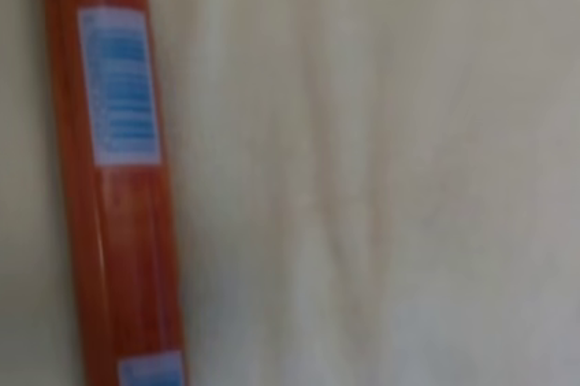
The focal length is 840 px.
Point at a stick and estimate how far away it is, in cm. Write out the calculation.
Position in the image: (121, 232)
Edges: (68, 220), (171, 209)
Size in pixels = √((171 − 68)² + (220 − 209)²) = 104 px
Real size ≈ 2.7 cm
Depth = focal length × real size / size in pixels = 840 × 2.7 / 104 = 21.8 cm
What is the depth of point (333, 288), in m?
0.242
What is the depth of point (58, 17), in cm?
21.6
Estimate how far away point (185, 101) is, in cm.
23.9
